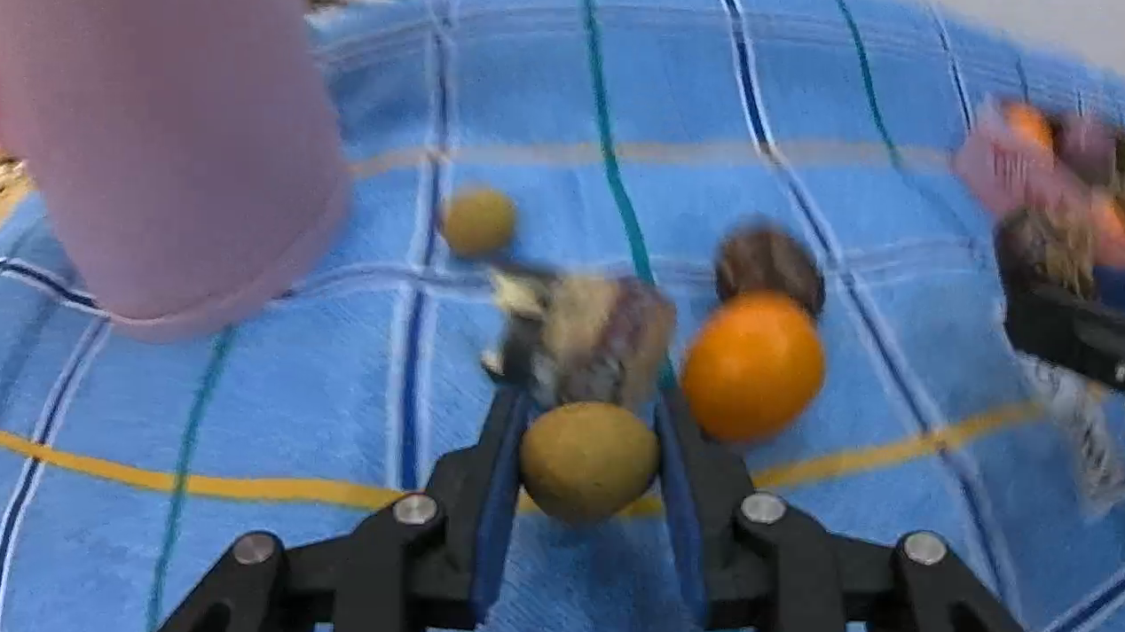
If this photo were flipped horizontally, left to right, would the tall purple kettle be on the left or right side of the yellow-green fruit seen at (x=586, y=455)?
right
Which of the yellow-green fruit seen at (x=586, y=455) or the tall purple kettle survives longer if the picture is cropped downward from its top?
the yellow-green fruit
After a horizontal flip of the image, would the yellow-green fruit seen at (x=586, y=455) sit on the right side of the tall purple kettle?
no
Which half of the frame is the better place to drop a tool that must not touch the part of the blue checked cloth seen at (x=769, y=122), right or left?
left
